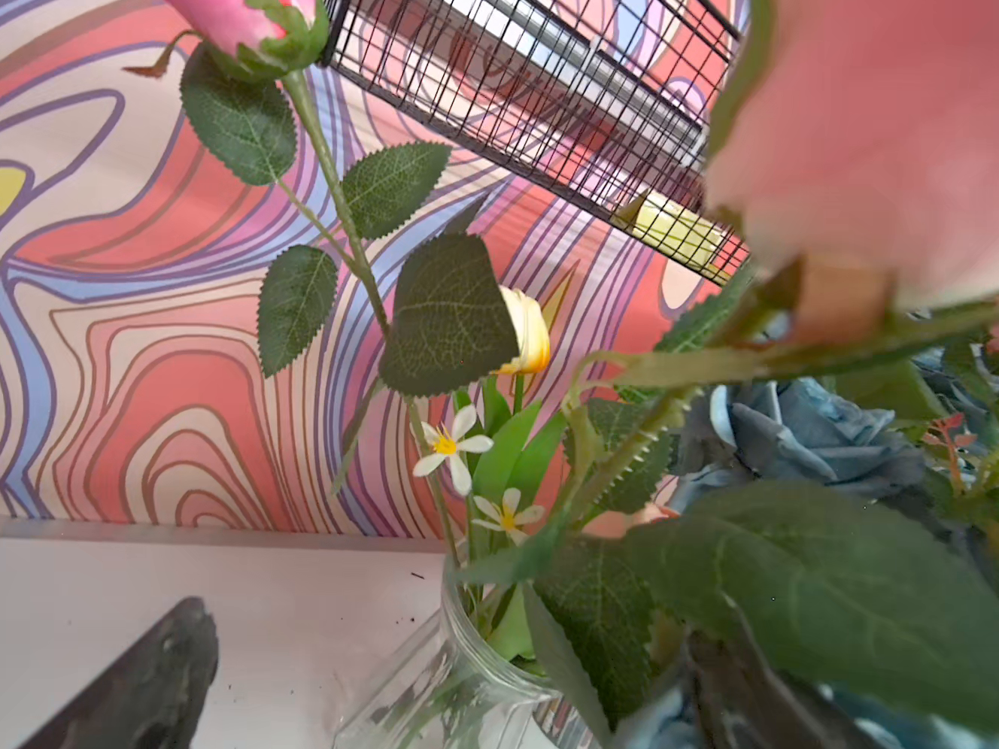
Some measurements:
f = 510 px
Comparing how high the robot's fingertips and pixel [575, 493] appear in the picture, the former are lower.
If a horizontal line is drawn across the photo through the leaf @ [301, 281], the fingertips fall below it.
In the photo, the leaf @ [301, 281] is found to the left of the gripper.
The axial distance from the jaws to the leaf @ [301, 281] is 121 mm.
